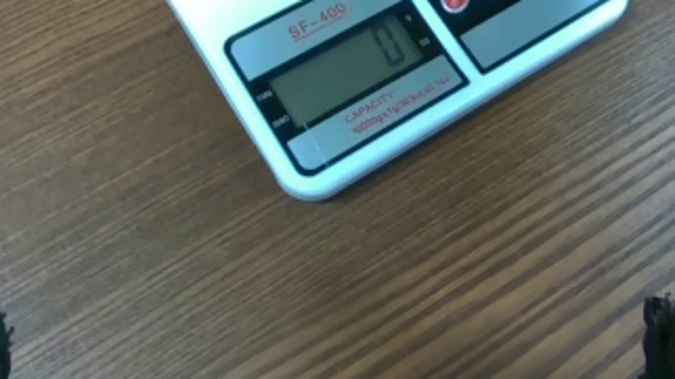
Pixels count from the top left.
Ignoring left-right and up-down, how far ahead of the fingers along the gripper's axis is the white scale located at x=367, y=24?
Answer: Approx. 15.7 centimeters
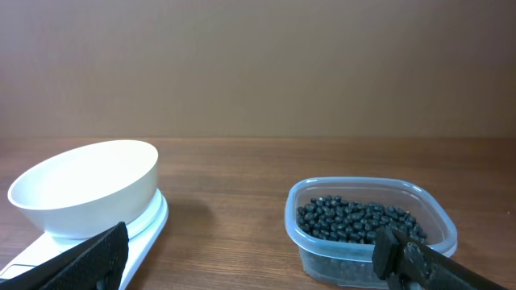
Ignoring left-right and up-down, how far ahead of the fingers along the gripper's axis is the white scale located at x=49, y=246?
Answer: Approx. 16.9 centimeters
